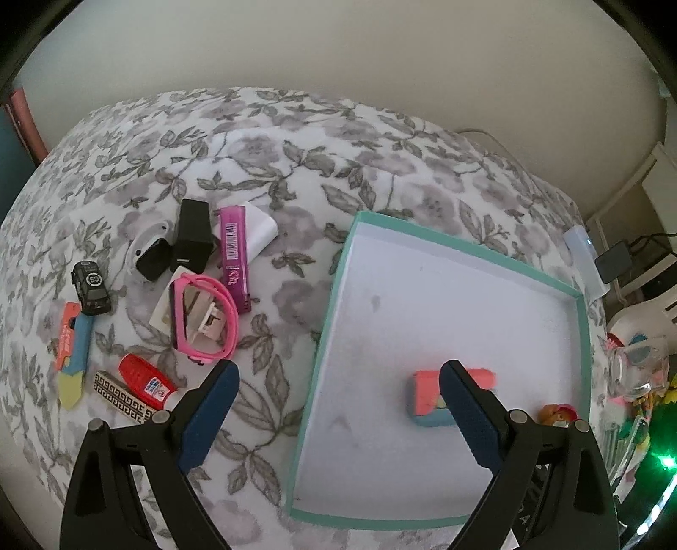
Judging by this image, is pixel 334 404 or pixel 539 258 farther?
pixel 539 258

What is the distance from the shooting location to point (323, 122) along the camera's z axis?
307 mm

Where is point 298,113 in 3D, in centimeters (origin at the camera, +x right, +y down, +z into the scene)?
(-5.6, -25.8, 31.3)

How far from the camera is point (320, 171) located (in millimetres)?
266

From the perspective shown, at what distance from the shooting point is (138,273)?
177 millimetres

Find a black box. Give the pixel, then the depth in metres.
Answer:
(194, 241), 0.171 metres

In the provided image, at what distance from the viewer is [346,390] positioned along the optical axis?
18.0cm

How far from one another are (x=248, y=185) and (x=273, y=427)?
229 mm

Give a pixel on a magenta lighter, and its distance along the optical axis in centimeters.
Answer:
(234, 258), 18.0 centimeters

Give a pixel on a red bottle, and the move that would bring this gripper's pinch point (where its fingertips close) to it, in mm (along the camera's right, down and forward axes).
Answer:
(144,381), offset (-144, 33, 15)

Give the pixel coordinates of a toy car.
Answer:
(91, 288)

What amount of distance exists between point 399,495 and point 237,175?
340 millimetres

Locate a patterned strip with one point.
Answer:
[123, 398]

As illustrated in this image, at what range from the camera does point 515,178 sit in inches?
12.67

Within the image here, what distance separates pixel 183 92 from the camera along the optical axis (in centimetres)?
34.8

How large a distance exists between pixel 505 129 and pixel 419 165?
236 millimetres

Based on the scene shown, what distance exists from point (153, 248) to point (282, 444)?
0.617 feet

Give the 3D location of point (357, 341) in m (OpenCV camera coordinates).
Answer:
(0.015, 0.039, 0.195)

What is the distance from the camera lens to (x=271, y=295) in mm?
206

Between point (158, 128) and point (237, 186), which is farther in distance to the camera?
point (158, 128)

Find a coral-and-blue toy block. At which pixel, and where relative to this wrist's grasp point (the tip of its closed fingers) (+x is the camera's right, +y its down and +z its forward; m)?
(427, 398), offset (0.063, 0.040, 0.032)

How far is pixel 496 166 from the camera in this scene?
0.32 metres

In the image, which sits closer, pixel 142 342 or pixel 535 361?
pixel 142 342
